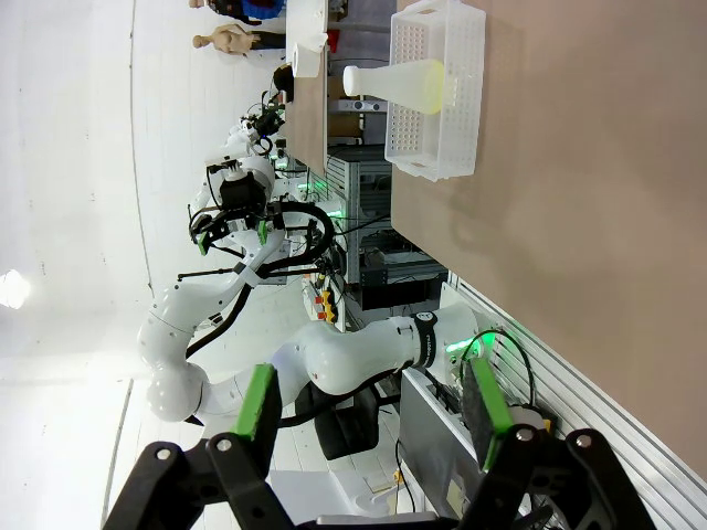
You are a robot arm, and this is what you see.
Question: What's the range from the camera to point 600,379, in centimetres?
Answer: ~39.1 centimetres

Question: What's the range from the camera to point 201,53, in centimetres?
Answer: ~387.4 centimetres

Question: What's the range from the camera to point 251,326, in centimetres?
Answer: ~402.2 centimetres

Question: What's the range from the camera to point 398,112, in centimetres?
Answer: ~77.1 centimetres

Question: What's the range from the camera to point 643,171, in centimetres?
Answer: ~31.6 centimetres

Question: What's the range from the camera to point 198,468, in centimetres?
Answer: ~10.2 centimetres

